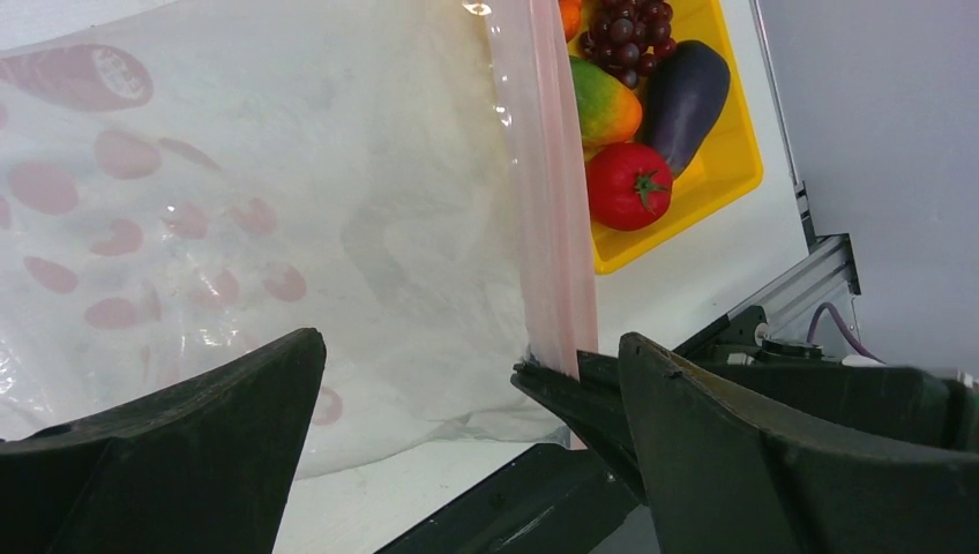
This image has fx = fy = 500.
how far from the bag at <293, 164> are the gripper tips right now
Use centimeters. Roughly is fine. 28cm
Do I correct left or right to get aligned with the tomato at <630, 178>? Right
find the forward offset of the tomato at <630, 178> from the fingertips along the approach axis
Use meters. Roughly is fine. 0.26m
